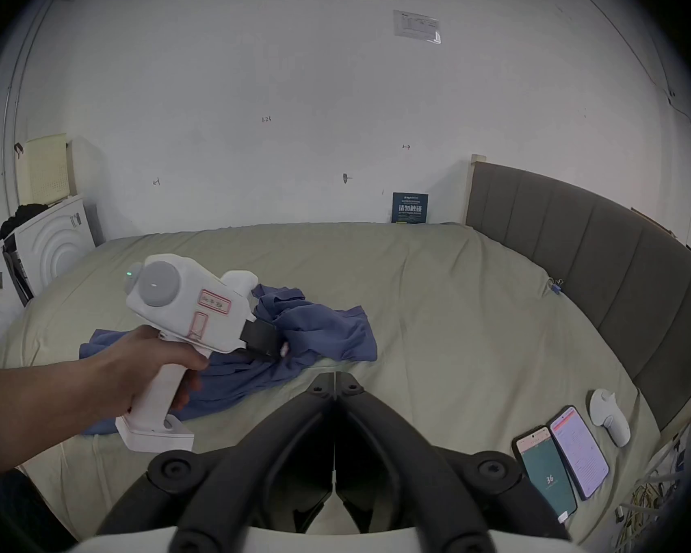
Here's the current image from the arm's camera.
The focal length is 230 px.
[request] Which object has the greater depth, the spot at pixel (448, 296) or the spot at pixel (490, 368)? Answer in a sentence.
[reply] In this photo, of the spot at pixel (448, 296) and the spot at pixel (490, 368), the more distant one is the spot at pixel (448, 296).
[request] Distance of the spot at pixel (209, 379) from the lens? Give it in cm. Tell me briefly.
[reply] The depth of the spot at pixel (209, 379) is 26.0 cm.
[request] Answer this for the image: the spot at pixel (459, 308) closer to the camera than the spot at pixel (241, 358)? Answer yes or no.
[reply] No.
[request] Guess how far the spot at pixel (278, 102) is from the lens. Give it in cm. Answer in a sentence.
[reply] The camera sees the spot at pixel (278, 102) at a depth of 76.9 cm.
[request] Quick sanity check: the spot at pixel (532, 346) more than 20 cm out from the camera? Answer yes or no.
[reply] Yes.
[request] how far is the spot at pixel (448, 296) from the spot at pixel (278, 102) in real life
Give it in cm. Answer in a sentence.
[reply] The distance separating the spot at pixel (278, 102) and the spot at pixel (448, 296) is roughly 97.6 cm.
